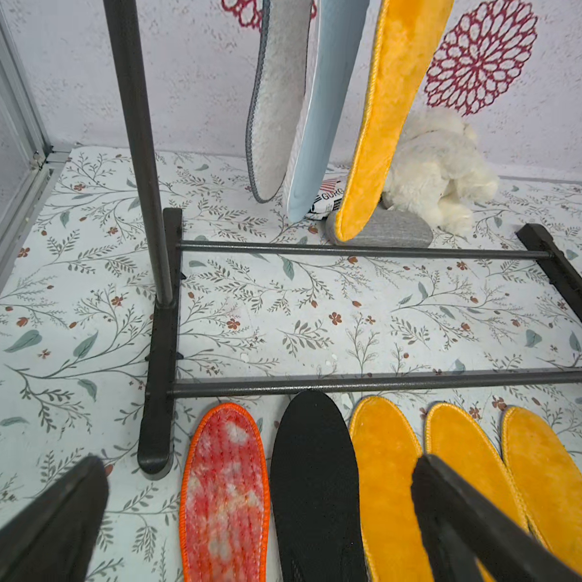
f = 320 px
end effector approach distance the orange-yellow insole at [560, 506]: 11.8 centimeters
the orange-yellow insole at [560, 506] left or right of hand: Right
